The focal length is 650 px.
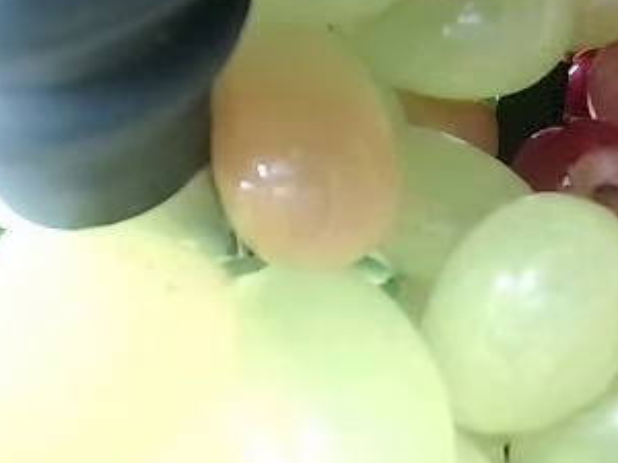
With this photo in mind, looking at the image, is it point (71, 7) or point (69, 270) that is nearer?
point (71, 7)

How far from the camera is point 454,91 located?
8.0cm

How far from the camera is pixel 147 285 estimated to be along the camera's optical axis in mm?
68

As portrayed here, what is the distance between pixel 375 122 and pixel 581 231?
2.6 centimetres

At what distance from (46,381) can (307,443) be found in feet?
0.086

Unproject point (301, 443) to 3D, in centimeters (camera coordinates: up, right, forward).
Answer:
(-2.1, -0.1, 6.4)

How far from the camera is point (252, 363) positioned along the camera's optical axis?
67 millimetres

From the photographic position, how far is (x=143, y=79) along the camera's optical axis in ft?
0.180

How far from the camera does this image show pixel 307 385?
0.065m

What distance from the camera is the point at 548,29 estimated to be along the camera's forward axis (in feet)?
0.245

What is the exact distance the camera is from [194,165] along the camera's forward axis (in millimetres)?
67

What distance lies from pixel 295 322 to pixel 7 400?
2.9cm

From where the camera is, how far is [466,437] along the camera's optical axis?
7.6 centimetres

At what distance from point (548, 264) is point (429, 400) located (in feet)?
0.063

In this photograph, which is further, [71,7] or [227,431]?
[227,431]

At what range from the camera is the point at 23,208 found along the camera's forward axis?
64 millimetres

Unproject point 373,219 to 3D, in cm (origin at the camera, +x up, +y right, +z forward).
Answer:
(0.1, 0.7, 6.7)

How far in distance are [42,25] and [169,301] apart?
3.0 centimetres

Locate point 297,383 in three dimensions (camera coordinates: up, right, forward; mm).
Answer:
(-15, -1, 66)
